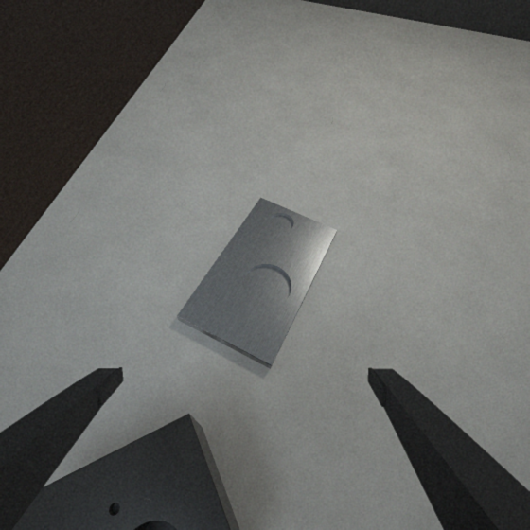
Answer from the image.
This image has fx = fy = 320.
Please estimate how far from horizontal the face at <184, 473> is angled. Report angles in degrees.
0

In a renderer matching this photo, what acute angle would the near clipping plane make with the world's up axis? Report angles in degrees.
58

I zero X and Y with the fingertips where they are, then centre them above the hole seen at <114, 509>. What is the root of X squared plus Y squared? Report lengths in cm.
7

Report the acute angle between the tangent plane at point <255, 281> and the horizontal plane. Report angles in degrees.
0

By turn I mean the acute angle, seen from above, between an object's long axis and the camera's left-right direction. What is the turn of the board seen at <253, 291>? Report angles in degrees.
63

